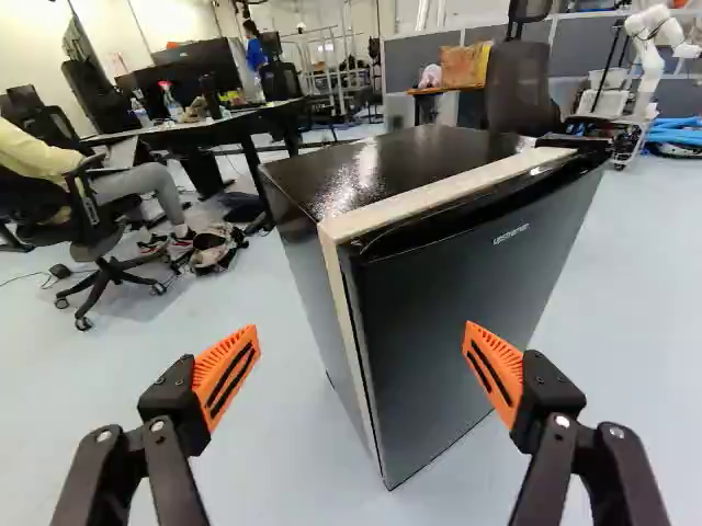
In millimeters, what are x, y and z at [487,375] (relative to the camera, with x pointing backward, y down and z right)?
(-147, 58, 71)

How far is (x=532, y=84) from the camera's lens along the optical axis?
4.489 feet

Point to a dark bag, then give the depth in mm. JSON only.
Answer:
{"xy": [216, 248], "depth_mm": 1702}

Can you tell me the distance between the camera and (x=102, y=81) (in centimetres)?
301.6

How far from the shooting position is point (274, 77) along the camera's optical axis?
248.7 centimetres

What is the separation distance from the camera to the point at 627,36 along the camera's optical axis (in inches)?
85.20

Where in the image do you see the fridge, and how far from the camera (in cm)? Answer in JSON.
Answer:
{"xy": [439, 318], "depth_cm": 36.7}

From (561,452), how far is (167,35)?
852.4cm

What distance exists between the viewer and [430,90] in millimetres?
2608

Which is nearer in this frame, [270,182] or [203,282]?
[270,182]

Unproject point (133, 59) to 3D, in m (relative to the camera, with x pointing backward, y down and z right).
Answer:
(-5.157, -4.369, -4.677)

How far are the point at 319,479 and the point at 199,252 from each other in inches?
58.34

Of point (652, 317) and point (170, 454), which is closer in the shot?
point (170, 454)

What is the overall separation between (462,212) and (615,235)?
1.914 m

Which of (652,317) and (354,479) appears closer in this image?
(354,479)

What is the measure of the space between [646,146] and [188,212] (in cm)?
478.5

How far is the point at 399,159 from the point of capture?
456 millimetres

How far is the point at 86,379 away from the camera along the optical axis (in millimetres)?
1134

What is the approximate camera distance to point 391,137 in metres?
0.585
